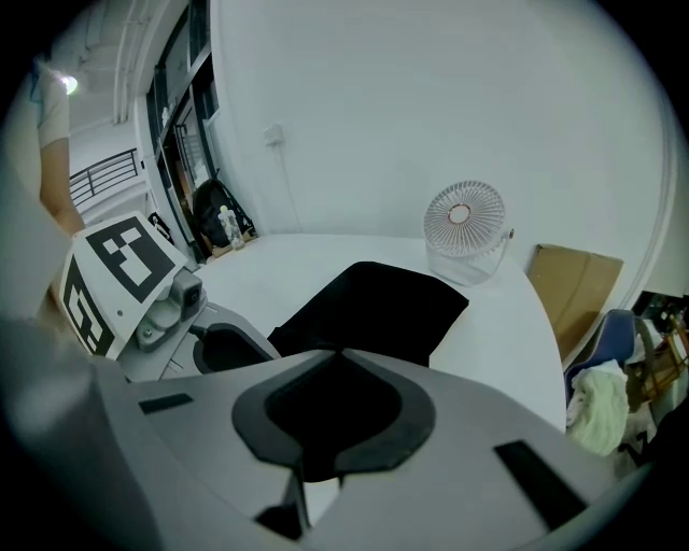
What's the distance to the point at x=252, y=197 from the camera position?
858 millimetres
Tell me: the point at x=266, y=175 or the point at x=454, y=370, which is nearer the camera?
The point at x=454, y=370
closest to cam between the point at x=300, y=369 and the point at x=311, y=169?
The point at x=300, y=369
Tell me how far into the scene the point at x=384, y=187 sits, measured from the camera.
554 millimetres
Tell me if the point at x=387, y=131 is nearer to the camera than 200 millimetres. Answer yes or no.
No
